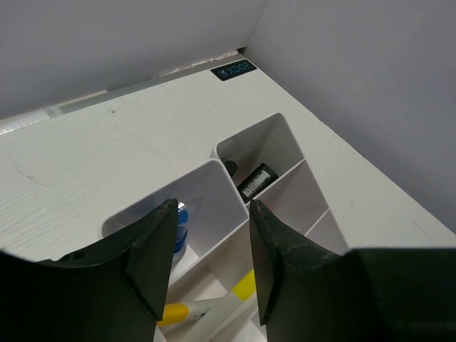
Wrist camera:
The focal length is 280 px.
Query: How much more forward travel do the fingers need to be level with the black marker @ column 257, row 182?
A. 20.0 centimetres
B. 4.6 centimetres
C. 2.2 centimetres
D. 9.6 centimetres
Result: D
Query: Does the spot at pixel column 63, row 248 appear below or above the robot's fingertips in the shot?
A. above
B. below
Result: B
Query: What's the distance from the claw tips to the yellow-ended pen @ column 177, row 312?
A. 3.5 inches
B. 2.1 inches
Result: A
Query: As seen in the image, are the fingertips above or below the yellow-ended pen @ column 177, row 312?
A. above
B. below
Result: A
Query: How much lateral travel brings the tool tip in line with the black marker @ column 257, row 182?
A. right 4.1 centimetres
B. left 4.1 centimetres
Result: A
